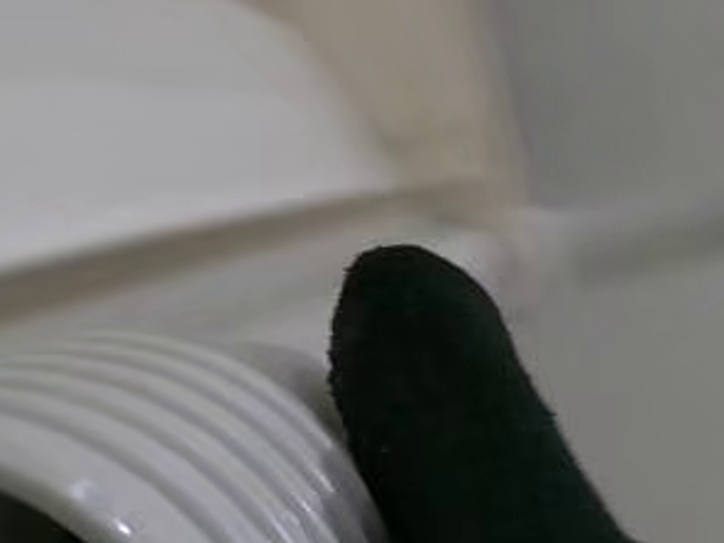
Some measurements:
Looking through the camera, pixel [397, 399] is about 2.9 inches away.
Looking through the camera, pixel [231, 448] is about 2.5 inches away.
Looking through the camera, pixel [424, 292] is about 3.3 inches away.
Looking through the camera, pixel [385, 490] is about 2.8 inches away.
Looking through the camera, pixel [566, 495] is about 2.5 inches away.
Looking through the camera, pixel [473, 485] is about 2.6 inches away.
